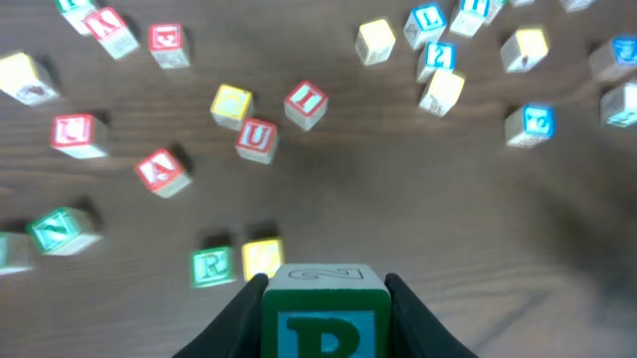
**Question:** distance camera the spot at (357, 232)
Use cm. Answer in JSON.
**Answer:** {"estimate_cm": 30.8}

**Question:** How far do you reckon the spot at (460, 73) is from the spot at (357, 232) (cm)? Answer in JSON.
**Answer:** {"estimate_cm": 21.6}

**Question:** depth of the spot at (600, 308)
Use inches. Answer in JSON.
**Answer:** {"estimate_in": 12.0}

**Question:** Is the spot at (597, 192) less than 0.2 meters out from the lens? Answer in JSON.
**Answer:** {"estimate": false}

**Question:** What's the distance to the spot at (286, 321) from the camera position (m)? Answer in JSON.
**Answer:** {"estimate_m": 0.071}

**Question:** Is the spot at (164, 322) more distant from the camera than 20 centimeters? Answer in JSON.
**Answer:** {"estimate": true}

